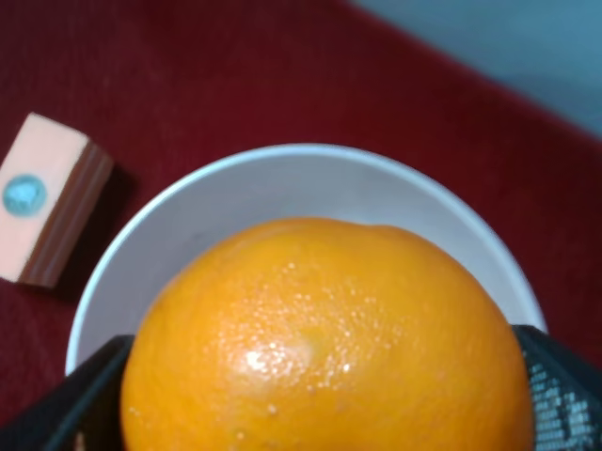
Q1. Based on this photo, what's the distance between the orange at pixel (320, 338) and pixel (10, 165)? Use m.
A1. 0.193 m

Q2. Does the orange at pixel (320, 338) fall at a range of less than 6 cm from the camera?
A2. no

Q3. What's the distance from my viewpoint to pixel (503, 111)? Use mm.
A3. 261 mm

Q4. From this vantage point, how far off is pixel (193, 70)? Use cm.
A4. 26.5 cm

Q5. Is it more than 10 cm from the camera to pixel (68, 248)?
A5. yes

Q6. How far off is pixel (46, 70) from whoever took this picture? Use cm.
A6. 26.6 cm

